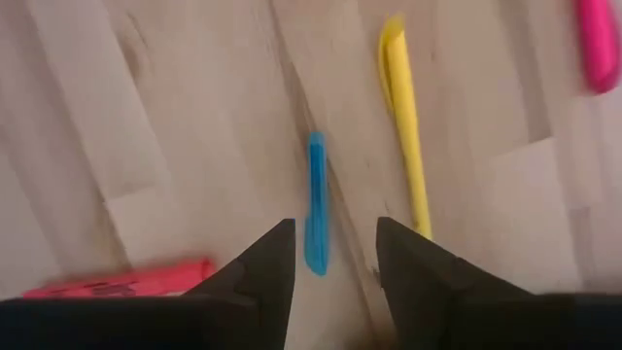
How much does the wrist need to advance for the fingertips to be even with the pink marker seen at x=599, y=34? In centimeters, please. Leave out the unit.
9
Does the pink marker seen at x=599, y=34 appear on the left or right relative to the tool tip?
right
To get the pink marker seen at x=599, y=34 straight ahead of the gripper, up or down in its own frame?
up
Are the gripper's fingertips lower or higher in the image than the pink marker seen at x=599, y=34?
lower
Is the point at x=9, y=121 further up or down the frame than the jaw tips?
up
